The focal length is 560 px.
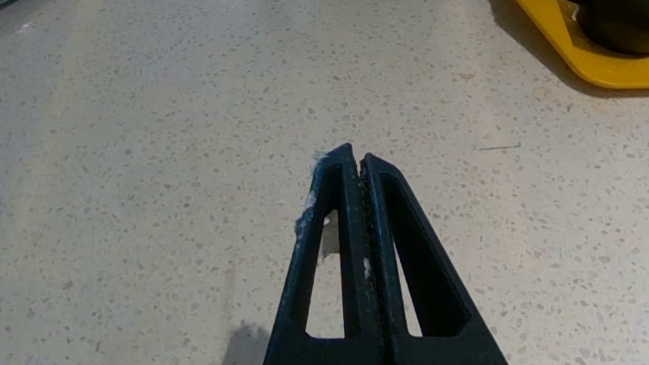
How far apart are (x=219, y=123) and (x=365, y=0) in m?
0.15

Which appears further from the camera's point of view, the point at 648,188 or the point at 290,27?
the point at 290,27

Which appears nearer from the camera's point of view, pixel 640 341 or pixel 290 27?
pixel 640 341

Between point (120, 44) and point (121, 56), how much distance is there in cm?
1.2

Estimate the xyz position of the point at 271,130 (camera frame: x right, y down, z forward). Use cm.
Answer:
(-3.2, -3.2, 33.6)

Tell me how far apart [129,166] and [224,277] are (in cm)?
9.3

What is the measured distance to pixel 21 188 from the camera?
0.32m

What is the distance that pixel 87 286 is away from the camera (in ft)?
0.93

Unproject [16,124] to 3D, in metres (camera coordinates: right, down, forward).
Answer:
(-0.193, -0.036, 0.339)

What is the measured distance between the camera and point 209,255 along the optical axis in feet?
0.96

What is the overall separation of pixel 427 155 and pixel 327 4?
148 mm

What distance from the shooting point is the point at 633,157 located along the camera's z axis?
12.95 inches

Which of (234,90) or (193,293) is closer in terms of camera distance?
(193,293)

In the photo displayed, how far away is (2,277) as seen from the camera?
284mm

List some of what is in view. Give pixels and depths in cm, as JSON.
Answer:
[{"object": "counter", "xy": [167, 131], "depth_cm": 33.6}]

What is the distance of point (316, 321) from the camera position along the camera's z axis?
27.5 centimetres

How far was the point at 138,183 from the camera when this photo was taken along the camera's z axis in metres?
0.32

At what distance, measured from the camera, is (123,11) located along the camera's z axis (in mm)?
397
